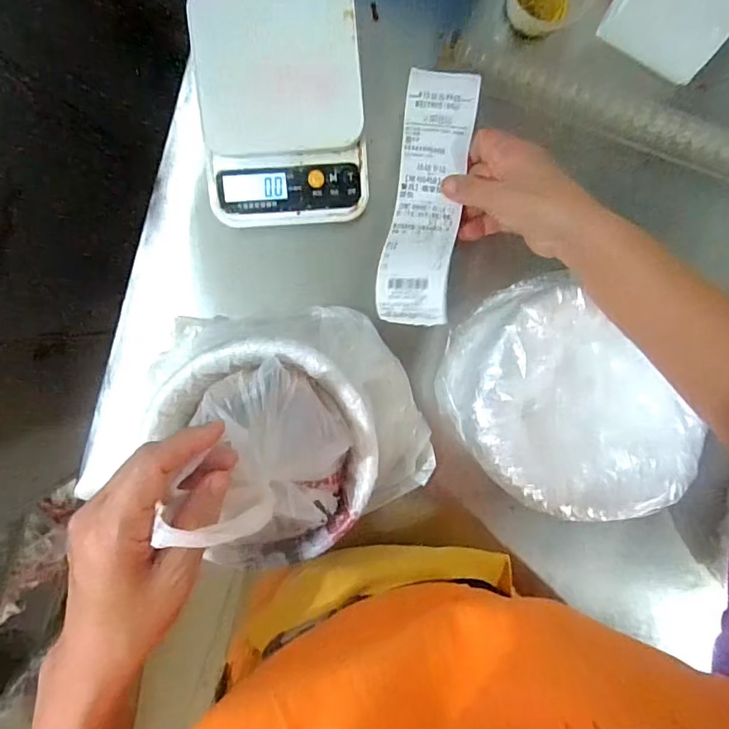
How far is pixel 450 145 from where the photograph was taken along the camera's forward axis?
0.41 meters

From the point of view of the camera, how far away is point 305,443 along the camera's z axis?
1.190 feet

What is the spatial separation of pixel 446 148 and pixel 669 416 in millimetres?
270

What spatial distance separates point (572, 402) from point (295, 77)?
0.35 metres

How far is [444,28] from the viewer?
44.4cm

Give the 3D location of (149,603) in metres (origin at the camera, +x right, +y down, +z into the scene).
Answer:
(-0.109, 0.121, 0.262)

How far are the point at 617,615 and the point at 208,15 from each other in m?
0.65

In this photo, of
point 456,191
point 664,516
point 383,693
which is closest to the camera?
point 383,693

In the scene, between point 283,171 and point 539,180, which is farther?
point 283,171

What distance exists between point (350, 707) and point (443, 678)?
46mm

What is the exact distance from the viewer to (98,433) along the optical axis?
0.47 m

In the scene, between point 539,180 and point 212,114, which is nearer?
point 539,180

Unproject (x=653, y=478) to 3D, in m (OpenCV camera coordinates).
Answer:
(0.217, 0.086, 0.388)

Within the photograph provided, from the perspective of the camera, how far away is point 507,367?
37.8 cm

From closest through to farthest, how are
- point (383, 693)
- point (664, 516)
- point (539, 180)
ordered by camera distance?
point (383, 693), point (539, 180), point (664, 516)

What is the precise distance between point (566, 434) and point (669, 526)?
7.28 inches

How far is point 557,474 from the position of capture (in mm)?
399

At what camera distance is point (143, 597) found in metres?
0.26

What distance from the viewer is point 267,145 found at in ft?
1.41

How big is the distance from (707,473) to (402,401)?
295mm

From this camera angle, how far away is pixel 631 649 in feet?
0.85

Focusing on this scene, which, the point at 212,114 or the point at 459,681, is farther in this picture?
the point at 212,114

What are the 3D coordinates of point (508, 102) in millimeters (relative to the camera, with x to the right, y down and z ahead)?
(127, -231, 456)
